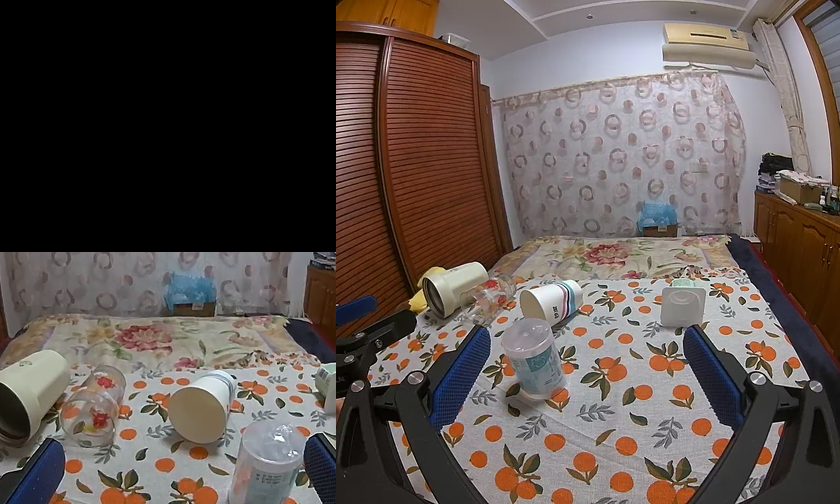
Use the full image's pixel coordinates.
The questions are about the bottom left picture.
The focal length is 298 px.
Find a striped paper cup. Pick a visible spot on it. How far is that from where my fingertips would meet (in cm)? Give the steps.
Where the fingertips would meet: pixel (185, 432), depth ≈ 13.1 cm
Striped paper cup: pixel (203, 408), depth ≈ 32.1 cm
Forward = object depth - fingertip depth = 32.1 - 13.1 = 19.0 cm
Right of the fingertips ≈ 2.0 cm
Down from the fingertips ≈ 2.4 cm
Straight-line distance = √(forward² + right² + down²) = √(19.0² + 2.0² + 2.4²) = 19.3 cm
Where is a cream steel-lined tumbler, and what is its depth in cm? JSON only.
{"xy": [20, 394], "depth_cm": 28.6}
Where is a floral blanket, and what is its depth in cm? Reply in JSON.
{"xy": [167, 336], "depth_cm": 135.8}
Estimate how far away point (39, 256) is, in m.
1.97
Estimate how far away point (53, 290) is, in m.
2.09
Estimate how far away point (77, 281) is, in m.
2.09
